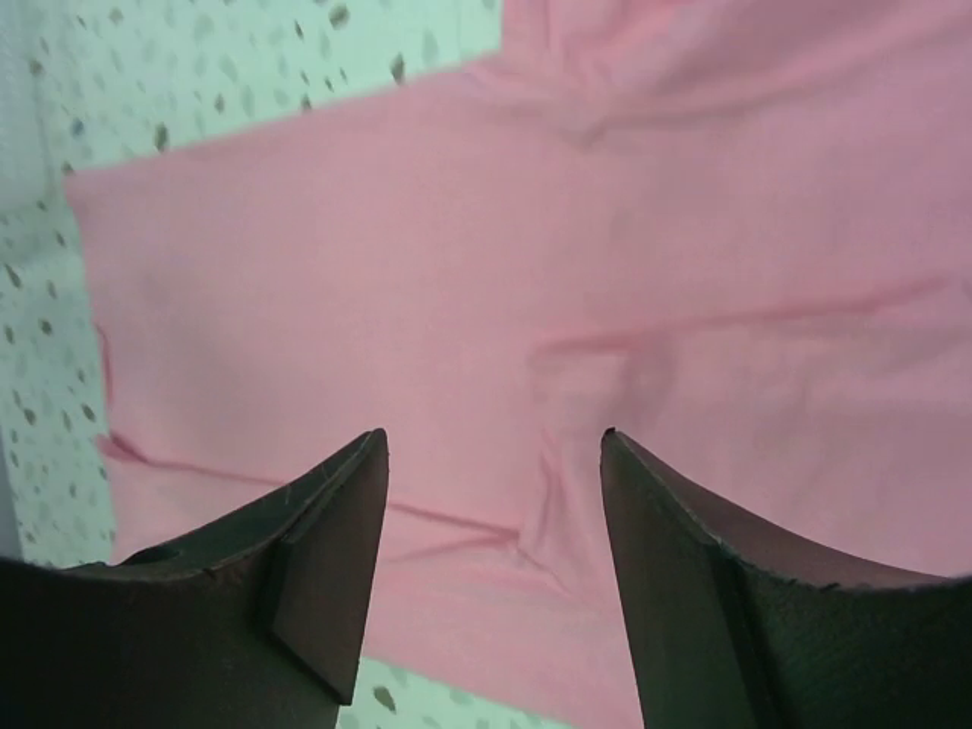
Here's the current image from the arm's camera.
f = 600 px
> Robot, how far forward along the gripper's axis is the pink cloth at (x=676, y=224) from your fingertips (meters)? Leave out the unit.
0.131
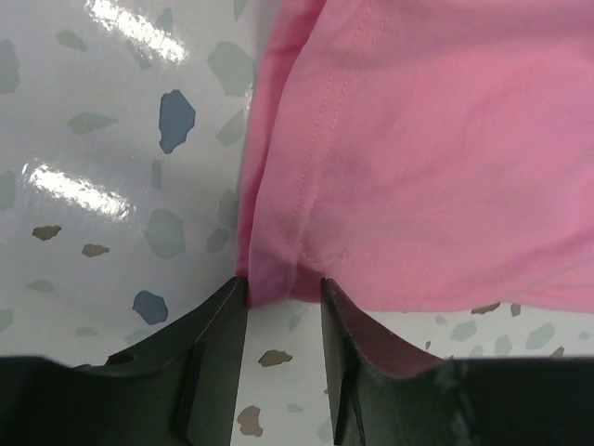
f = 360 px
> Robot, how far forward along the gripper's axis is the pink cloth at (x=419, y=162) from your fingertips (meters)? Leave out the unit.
0.038
